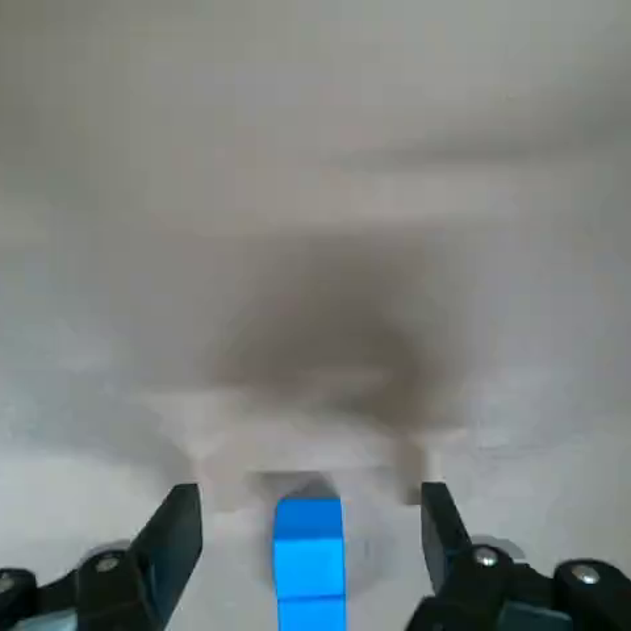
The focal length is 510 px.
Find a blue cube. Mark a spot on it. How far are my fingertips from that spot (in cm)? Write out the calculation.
Where the fingertips would meet: pixel (314, 496), depth ≈ 15.6 cm
Blue cube: pixel (308, 550), depth ≈ 13.9 cm
Ahead = object depth − fingertip depth = 13.9 − 15.6 = -1.7 cm
Right of the fingertips ≈ -0.1 cm
Down from the fingertips ≈ 0.9 cm
Straight-line distance = √(ahead² + right² + down²) = √((-1.7)² + (-0.1)² + 0.9²) = 1.9 cm
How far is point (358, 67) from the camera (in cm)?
13.1
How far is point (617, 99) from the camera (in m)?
0.134
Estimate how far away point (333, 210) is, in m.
0.139
